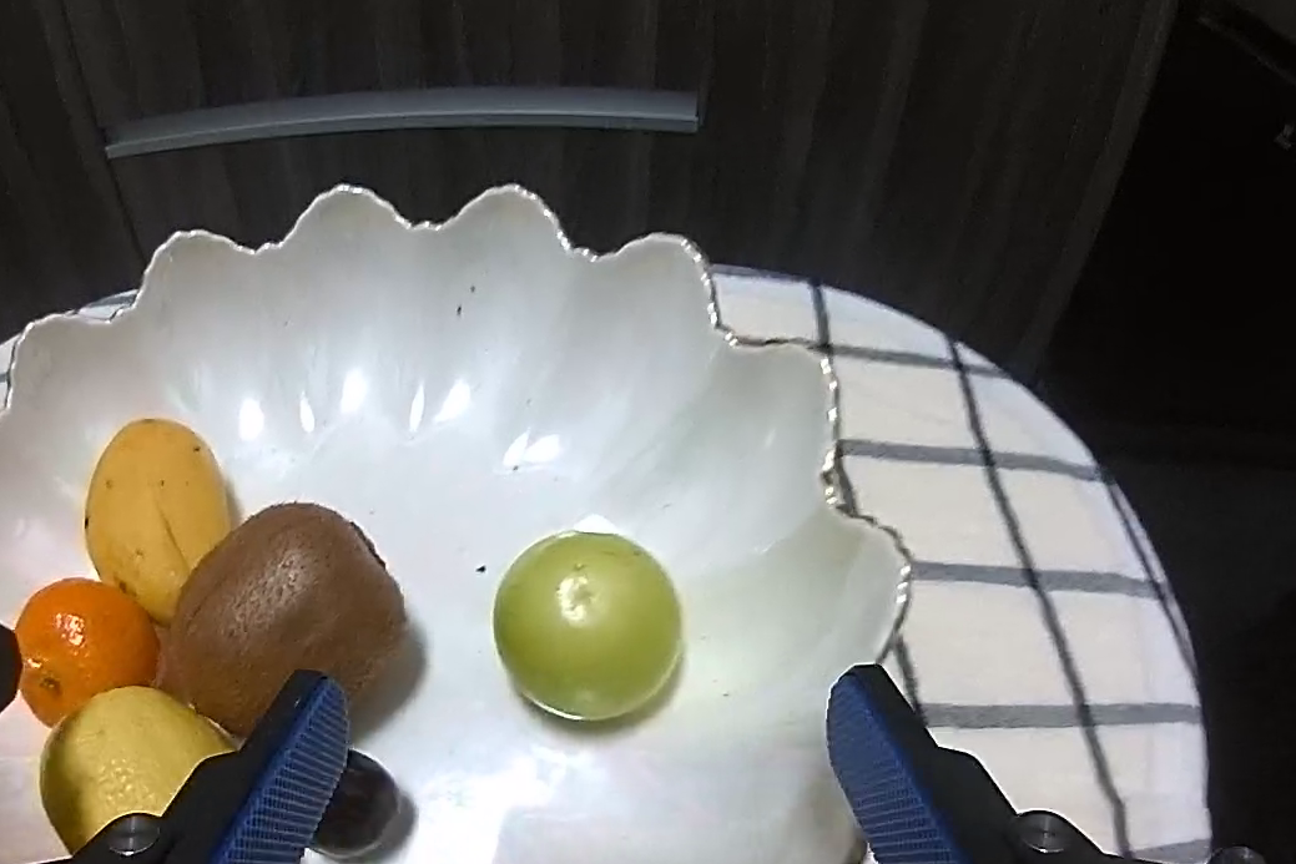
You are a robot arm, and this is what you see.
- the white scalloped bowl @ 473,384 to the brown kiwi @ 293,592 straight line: 12 cm.
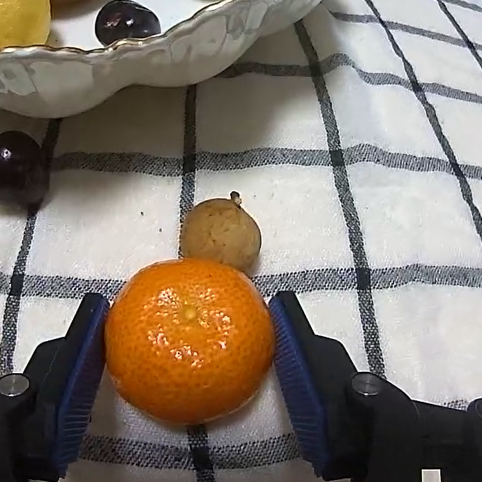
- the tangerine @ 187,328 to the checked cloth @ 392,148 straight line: 12 cm.
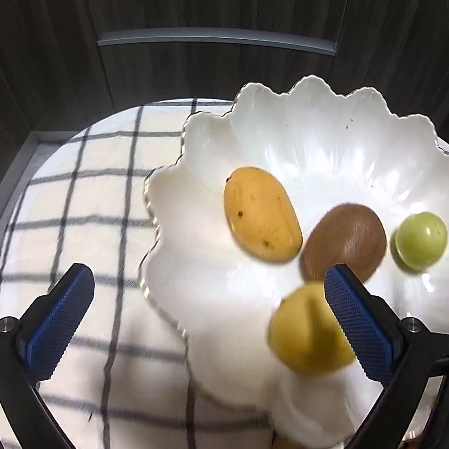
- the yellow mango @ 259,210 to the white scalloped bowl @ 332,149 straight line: 12 cm.
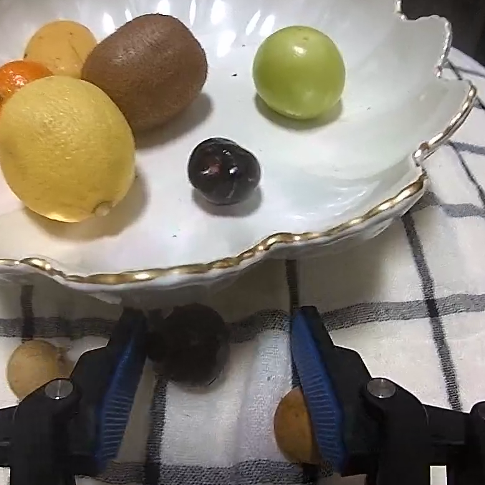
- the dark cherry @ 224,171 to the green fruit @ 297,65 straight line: 7 cm.
